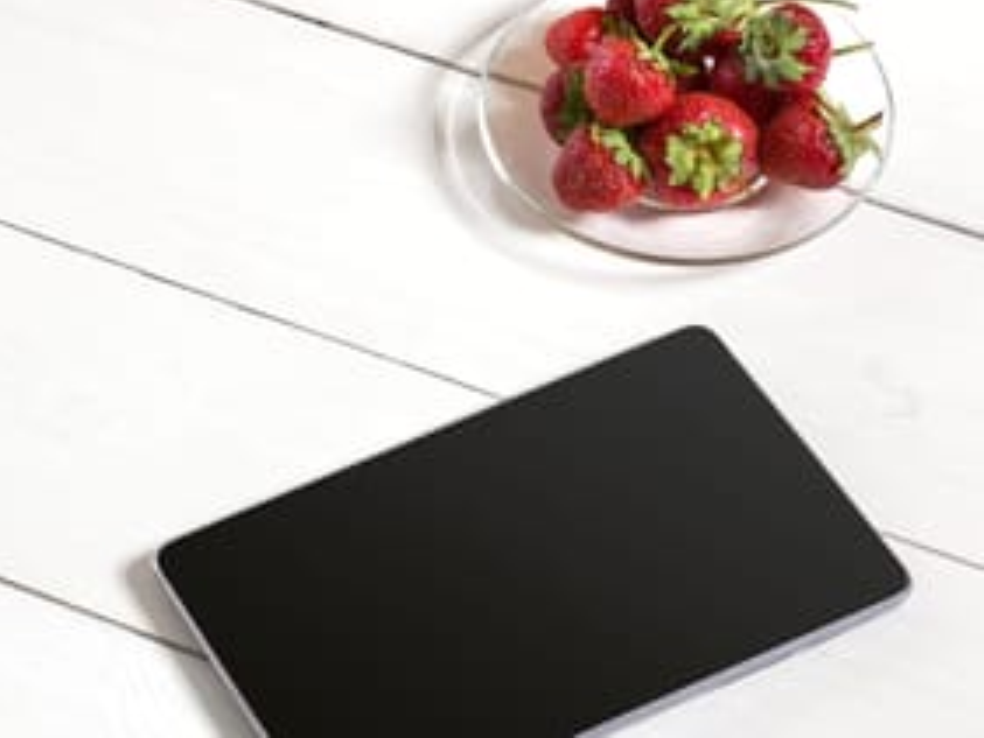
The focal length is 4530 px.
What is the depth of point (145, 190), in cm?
159.4
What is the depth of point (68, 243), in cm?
158.2
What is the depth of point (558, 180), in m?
1.56
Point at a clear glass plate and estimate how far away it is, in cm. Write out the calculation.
Location: (656, 222)
Edge pixels: (481, 113), (873, 183)
Span in the image = √((873 - 481)² + (183 - 113)²) = 398 px
Actual span ≈ 13.8 cm
Depth = focal length × actual span / span in the image = 4530 × 13.8 / 398 = 157.1 cm
